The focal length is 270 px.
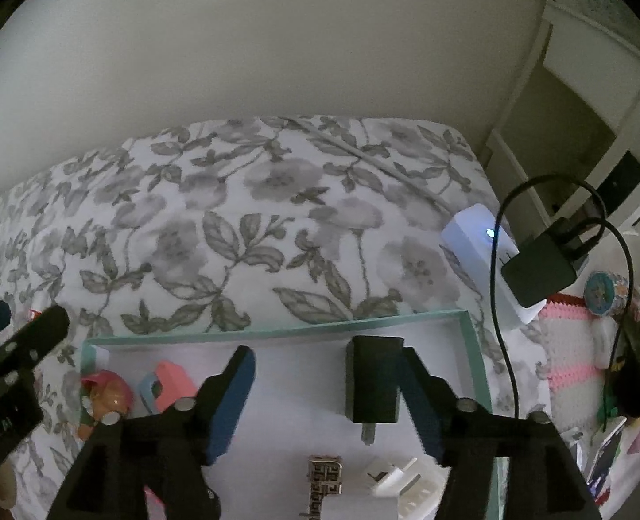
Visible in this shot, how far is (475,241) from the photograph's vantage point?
0.665 feet

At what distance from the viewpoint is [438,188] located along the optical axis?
26.7 centimetres

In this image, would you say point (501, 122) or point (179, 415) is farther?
point (501, 122)

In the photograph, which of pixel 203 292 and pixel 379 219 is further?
pixel 379 219

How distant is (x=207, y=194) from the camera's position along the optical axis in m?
0.25

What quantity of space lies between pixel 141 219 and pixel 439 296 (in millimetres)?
287

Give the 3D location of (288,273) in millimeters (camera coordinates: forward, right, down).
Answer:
(210, -24, 11)

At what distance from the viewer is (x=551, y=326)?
0.668 ft

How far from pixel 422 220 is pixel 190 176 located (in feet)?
0.79

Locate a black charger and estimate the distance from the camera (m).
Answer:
(374, 386), 0.135 m

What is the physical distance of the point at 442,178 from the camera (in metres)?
0.28

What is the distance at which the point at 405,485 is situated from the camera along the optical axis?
112 mm

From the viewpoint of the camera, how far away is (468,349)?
0.550 ft

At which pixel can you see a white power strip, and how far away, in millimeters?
(482, 254), 197 millimeters

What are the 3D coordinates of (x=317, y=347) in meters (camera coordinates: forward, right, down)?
(0.180, -0.002, 0.059)

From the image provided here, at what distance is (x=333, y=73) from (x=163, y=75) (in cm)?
23.9

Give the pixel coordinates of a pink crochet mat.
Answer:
[574, 365]

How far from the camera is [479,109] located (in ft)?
1.10

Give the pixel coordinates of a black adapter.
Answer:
(538, 268)

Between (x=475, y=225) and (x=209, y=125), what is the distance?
33.1 cm

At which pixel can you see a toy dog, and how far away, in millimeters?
(106, 397), 119 millimeters

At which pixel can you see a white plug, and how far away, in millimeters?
(402,475), 119 millimeters

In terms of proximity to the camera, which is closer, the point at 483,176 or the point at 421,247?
the point at 421,247
